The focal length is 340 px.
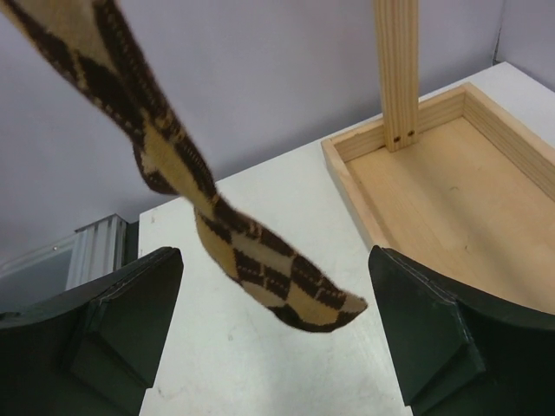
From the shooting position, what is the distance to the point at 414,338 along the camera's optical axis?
4.03 inches

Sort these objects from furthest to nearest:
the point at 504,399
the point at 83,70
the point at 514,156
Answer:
1. the point at 514,156
2. the point at 83,70
3. the point at 504,399

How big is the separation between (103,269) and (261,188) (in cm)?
30.0

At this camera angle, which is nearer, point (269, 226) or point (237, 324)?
point (237, 324)

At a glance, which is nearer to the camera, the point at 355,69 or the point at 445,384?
the point at 445,384

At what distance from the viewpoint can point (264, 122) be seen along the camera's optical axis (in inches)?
22.92

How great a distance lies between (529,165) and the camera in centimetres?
42.0

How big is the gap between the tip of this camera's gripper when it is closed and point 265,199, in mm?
407

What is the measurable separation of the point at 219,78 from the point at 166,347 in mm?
389

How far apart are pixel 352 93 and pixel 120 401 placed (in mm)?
575

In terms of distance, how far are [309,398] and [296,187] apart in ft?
0.988

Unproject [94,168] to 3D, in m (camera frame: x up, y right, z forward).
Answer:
(0.064, -0.302, 0.566)

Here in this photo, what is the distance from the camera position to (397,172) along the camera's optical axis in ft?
1.639

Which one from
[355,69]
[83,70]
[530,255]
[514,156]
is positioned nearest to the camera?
[83,70]

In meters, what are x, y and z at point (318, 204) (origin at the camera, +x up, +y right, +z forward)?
(0.004, 0.065, 0.516)

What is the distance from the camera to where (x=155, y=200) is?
0.644 meters

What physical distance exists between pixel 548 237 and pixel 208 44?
0.485 meters

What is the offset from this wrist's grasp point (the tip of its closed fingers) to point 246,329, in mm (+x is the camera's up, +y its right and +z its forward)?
(-137, -34, 283)

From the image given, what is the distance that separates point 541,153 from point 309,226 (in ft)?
0.973

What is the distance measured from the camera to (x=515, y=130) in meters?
0.424

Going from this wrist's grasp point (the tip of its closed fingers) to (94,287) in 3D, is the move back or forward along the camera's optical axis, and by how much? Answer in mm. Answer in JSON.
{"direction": "back", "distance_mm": 55}

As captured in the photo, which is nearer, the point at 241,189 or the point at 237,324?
the point at 237,324

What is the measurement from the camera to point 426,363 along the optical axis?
0.095 m

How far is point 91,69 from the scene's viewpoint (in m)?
0.099

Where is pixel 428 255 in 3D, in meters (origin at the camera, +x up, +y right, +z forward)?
(-0.059, 0.186, 0.413)

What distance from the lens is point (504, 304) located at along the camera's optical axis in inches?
3.20

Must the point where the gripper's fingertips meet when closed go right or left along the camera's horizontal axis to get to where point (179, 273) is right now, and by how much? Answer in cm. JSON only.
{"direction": "left", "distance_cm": 3.9}
